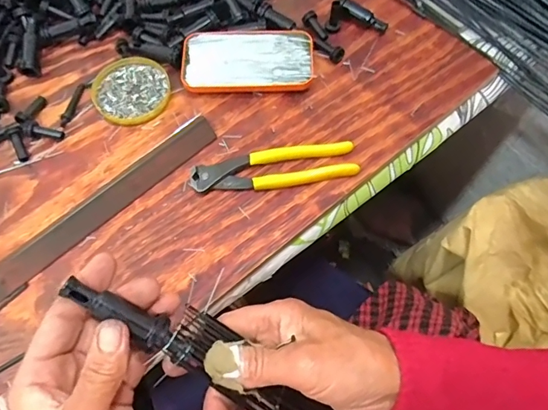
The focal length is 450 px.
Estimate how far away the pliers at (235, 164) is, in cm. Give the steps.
Edges: (189, 184), (350, 141)
Actual size across the view ~ 16.8 cm
Size in the image = sqrt((350 - 189)**2 + (184 - 141)**2) = 167 px
Distance = focal length * actual size / size in the image = 450 * 16.8 / 167 = 45.3 cm
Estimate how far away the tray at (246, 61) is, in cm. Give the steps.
Edges: (181, 62), (313, 60)
Actual size across the view ~ 14.8 cm
Size in the image = sqrt((313 - 181)**2 + (62 - 60)**2) = 132 px
Distance = focal length * actual size / size in the image = 450 * 14.8 / 132 = 50.5 cm
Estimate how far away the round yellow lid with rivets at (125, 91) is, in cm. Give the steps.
Edges: (90, 90), (170, 90)
Actual size across the view ~ 8.9 cm
Size in the image = 170 - 90 = 80 px
Distance = focal length * actual size / size in the image = 450 * 8.9 / 80 = 50.1 cm
